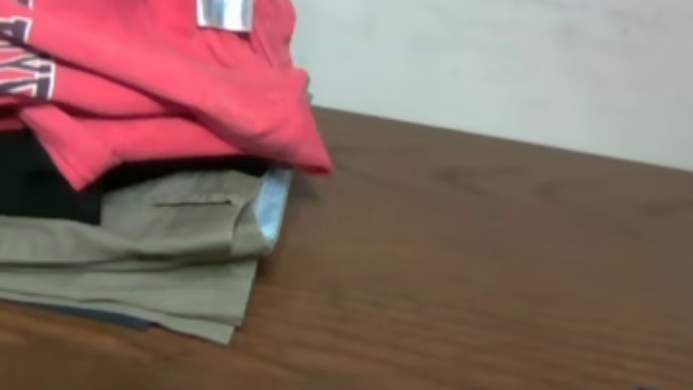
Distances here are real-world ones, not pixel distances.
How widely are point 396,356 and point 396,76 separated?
320 millimetres

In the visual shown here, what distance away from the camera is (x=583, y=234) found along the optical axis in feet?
1.671

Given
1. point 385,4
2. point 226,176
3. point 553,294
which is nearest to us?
point 226,176

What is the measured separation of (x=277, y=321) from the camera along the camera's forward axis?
13.68 inches

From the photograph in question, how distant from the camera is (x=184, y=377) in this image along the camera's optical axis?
301 mm

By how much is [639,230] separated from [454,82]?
0.689ft

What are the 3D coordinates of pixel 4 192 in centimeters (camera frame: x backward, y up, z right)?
(-29.7, 0.1, -16.6)

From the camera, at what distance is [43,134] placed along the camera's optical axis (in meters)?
0.298

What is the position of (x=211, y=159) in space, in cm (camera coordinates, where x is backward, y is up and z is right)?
(-36.4, 2.1, -7.9)

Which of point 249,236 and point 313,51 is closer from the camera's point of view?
point 249,236

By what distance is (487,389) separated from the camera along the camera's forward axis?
340 millimetres

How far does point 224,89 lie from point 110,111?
0.193ft

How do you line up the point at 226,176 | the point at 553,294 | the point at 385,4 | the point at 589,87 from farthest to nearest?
the point at 589,87, the point at 385,4, the point at 553,294, the point at 226,176

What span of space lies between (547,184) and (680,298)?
153 millimetres

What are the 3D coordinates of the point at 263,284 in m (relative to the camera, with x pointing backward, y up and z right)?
(-0.372, -0.054, -0.050)

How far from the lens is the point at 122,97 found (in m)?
0.313

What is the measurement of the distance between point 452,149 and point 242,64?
277 mm

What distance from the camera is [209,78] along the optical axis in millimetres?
328

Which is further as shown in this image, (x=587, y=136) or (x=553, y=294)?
(x=587, y=136)

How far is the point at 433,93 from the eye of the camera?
1.988 ft

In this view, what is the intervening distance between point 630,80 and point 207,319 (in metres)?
0.480

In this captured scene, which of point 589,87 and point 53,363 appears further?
point 589,87

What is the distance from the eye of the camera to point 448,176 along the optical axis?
21.41 inches
